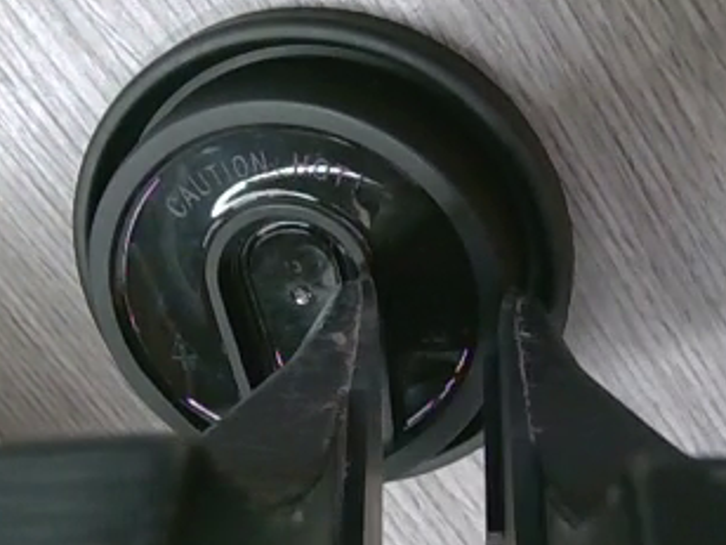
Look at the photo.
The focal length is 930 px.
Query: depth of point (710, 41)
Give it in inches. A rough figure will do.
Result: around 5 inches
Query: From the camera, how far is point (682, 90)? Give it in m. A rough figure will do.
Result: around 0.14 metres
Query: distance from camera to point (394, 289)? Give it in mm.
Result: around 149 millimetres
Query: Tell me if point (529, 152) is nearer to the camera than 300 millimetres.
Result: yes
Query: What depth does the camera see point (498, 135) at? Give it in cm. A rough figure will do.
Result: around 15 centimetres
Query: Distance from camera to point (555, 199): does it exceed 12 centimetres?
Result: yes
